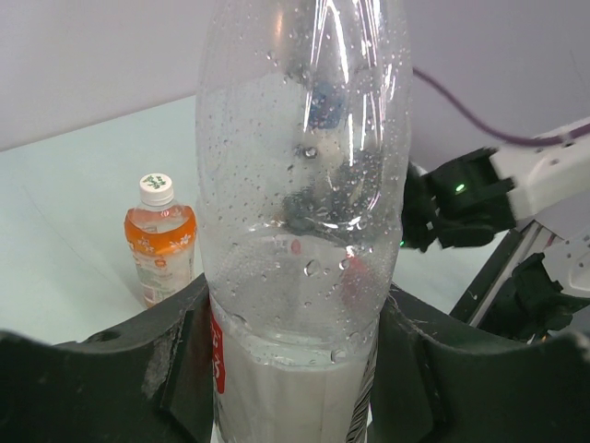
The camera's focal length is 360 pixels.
Operator: Suppose two copies of the bottle seen at x=160, y=226 slid sideways at the same speed in opposite directions. Which way, left or right, is the one that exits the photo first going?
Robot: left
Operator: Would the bottle seen at x=160, y=226 sit on the right once the photo is rotated through 180 degrees?
Robot: yes
